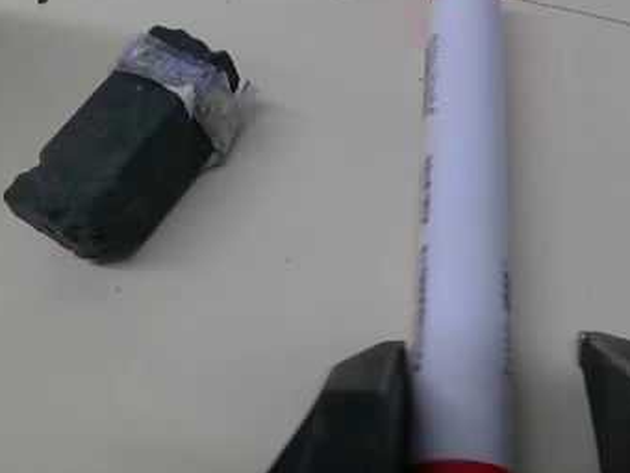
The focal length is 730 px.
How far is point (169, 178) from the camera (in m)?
0.123
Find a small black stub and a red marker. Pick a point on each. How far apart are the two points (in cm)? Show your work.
Small black stub: pixel (121, 166), depth ~ 11.7 cm
Red marker: pixel (462, 212), depth ~ 11.5 cm
Offset in the image plane ~ 5.5 cm
Depth offset = 11.7 - 11.5 = 0.2 cm
Distance = sqrt(offset in the image plane**2 + depth offset**2) = sqrt(5.5**2 + 0.2**2) = 5.5 cm
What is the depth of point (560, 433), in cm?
11.0
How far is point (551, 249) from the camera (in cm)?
12.9
